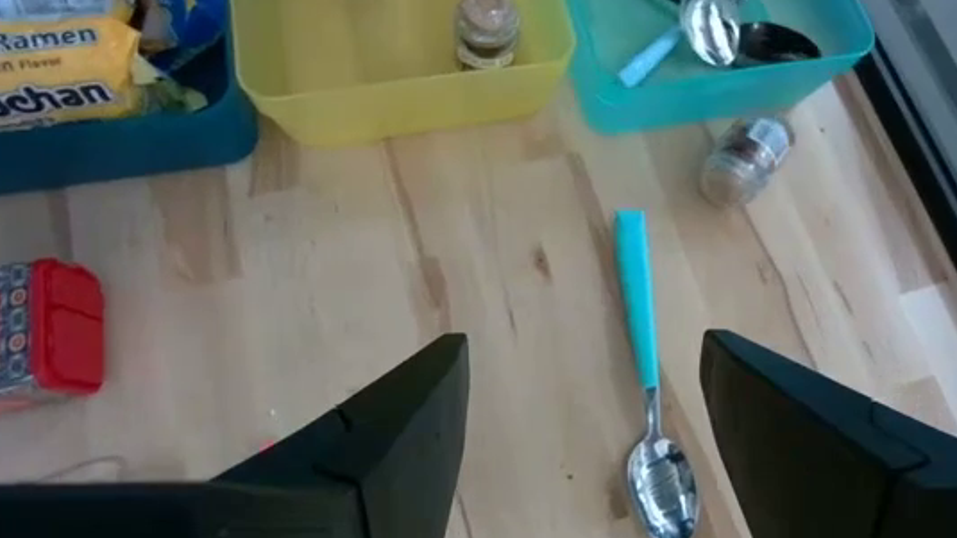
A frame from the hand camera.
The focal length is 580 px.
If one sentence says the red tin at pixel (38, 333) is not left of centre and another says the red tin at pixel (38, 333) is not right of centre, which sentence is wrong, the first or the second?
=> the first
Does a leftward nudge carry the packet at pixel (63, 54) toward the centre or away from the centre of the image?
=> away from the centre
